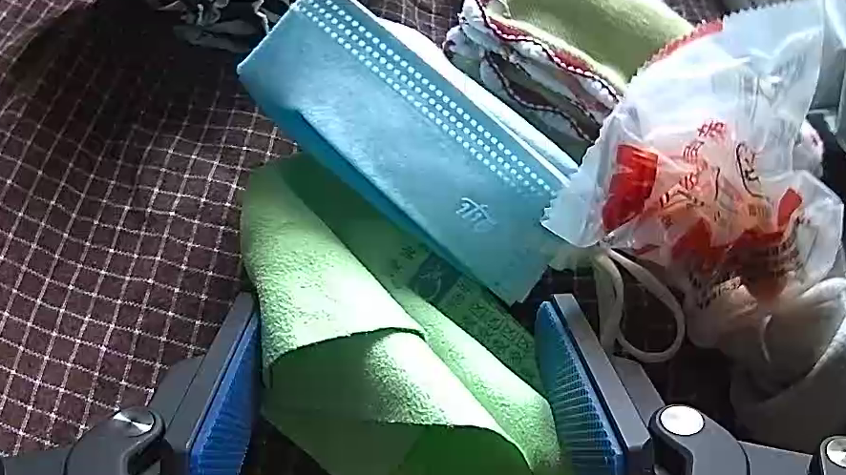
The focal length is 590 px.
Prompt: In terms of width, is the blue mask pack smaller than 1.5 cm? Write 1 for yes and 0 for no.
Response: 0

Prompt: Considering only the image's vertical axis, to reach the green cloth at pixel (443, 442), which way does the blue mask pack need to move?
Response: down

